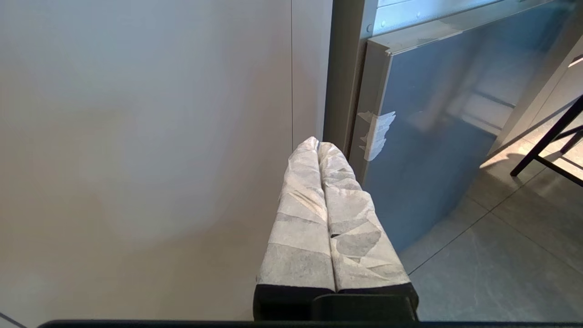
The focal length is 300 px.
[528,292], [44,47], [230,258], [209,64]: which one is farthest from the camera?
[528,292]

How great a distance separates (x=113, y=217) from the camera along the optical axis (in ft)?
1.23

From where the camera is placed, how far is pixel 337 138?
542 millimetres

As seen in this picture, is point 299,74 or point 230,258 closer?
point 299,74

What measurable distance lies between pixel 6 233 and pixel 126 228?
0.385ft

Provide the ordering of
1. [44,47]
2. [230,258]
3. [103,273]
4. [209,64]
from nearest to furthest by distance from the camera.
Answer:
[44,47], [209,64], [103,273], [230,258]

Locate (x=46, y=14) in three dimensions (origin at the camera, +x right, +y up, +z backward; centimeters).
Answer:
(-19.7, 12.3, -23.5)

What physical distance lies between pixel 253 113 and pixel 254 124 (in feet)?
0.06

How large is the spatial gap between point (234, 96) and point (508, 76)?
649mm

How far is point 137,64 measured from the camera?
290 millimetres

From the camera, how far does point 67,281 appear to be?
1.305ft

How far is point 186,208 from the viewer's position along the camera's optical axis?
0.44 meters

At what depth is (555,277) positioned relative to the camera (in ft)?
3.26

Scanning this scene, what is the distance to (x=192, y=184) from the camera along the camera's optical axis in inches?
16.45

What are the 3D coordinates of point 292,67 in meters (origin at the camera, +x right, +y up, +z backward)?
(0.000, 0.137, -0.403)

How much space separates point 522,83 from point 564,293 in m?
0.72

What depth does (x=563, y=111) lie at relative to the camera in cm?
170.3

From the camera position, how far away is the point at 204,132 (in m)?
0.38

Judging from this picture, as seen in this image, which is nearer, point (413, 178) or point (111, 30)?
point (111, 30)

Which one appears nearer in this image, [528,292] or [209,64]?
[209,64]

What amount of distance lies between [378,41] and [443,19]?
16.8 centimetres

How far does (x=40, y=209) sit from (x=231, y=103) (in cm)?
24.2

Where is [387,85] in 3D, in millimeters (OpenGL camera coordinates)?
(135, 116, -418)
